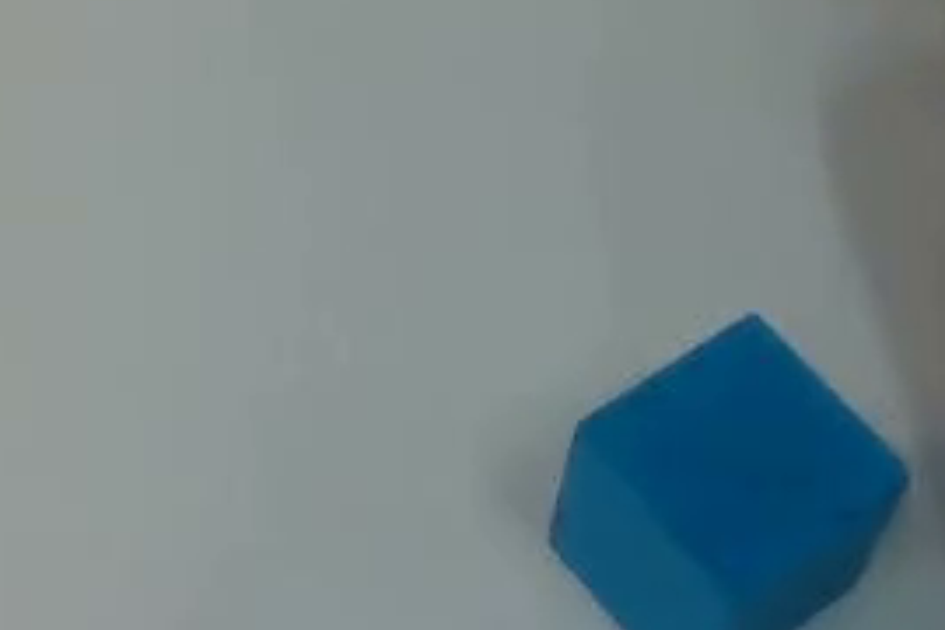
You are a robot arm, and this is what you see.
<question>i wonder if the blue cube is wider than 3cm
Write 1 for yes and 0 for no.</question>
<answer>1</answer>
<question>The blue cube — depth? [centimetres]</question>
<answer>Around 41.6cm</answer>
